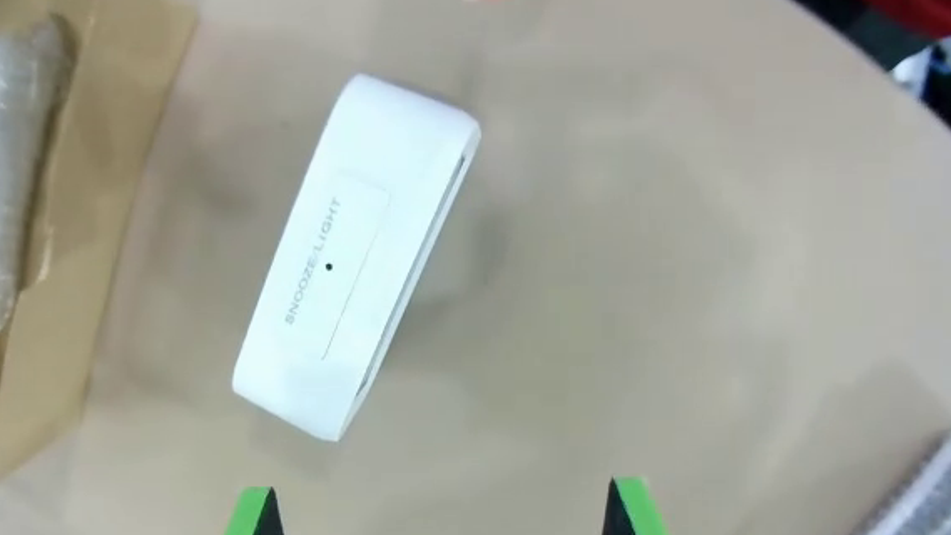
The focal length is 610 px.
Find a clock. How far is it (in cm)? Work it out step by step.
Pixel: (355, 295)
Edges: (278, 415), (420, 94)
Apparent size = sqrt((420 - 278)^2 + (415 - 94)^2) = 351 px
Actual size ≈ 13.0 cm
Depth = focal length * actual size / apparent size = 610 * 13.0 / 351 = 22.6 cm
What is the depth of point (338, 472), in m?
0.308
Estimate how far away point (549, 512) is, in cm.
30.5
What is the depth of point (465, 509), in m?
0.308
